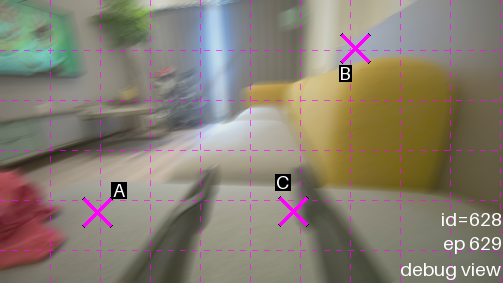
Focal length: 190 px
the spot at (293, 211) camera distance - 0.4 meters
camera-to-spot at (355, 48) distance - 1.2 meters
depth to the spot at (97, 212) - 0.4 meters
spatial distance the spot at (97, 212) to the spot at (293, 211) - 0.4 meters
